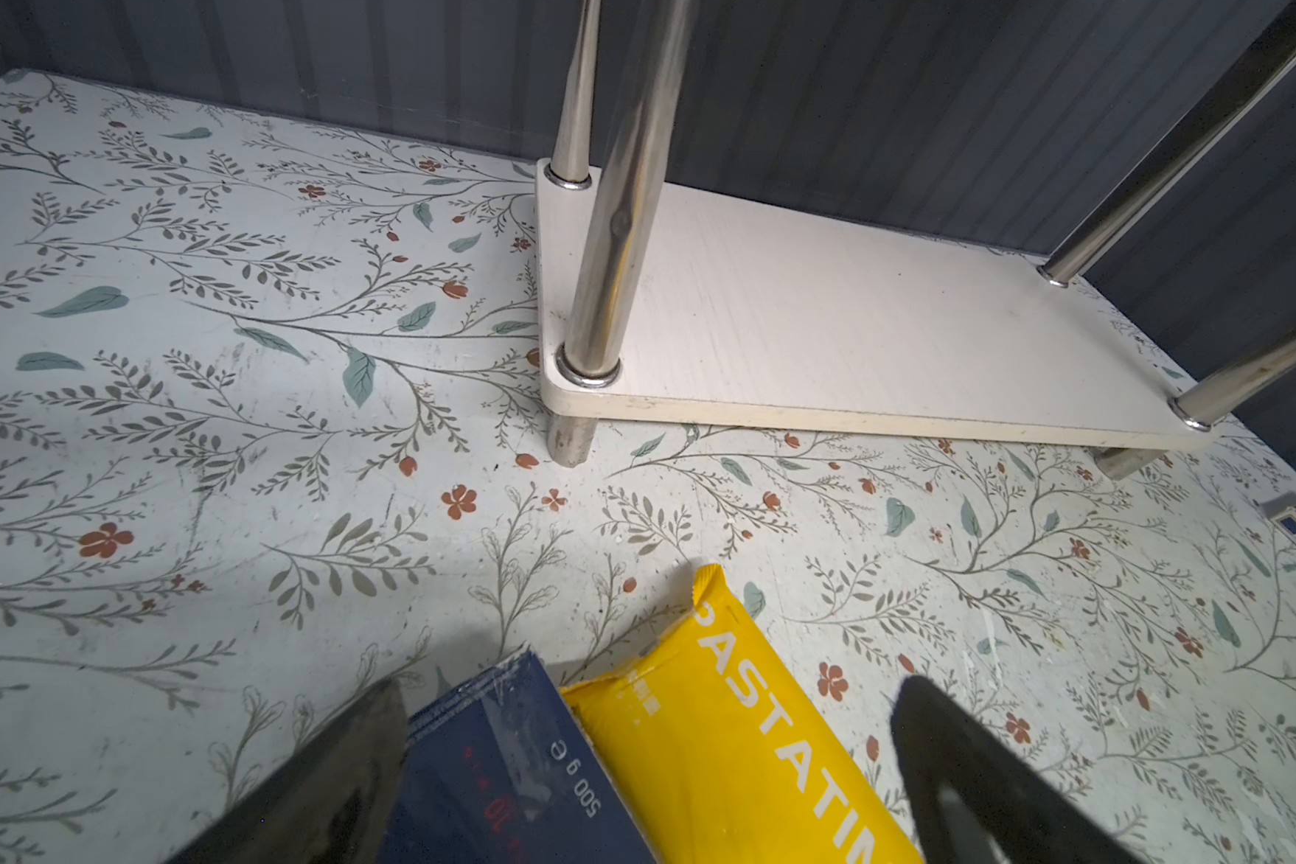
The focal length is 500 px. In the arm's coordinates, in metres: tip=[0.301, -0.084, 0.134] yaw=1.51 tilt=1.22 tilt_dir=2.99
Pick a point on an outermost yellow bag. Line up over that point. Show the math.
Outermost yellow bag: at (739, 782)
Going straight down, the gripper lands at: (575, 789)
Gap right in the image ≈ 0.062 m
Gap up in the image ≈ 0.005 m
Image right, in the arm's axes = (cos(yaw), sin(yaw)) = (cos(1.51), sin(1.51)) = (0.061, 0.998)
Image up, in the arm's axes = (-sin(yaw), cos(yaw)) = (-0.998, 0.061)
Move = gap right * image right + gap up * image up = 0.062 * (0.061, 0.998) + 0.005 * (-0.998, 0.061) = (-0.001, 0.062) m
Target = tip + move = (0.301, -0.084) + (-0.001, 0.062) = (0.300, -0.022) m
Distance to move = sqrt((-0.001)^2 + 0.062^2) = 0.062 m
Already lined up (within 0.02 m)? 0.062 >= 0.02, so no
